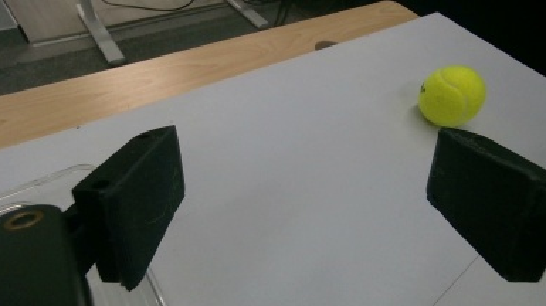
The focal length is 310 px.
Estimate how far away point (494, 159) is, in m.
0.076
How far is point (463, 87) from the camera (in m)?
0.315
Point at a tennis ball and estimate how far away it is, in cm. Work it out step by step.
Position in the image: (453, 95)
Edge pixels: (430, 74), (472, 116)
Apparent size = √((472 − 430)² + (116 − 74)²) = 59 px
Physical size ≈ 6.3 cm
Distance from the camera = focal length × physical size ÷ apparent size = 310 × 6.3 ÷ 59 = 33.1 cm
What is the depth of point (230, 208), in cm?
25.1
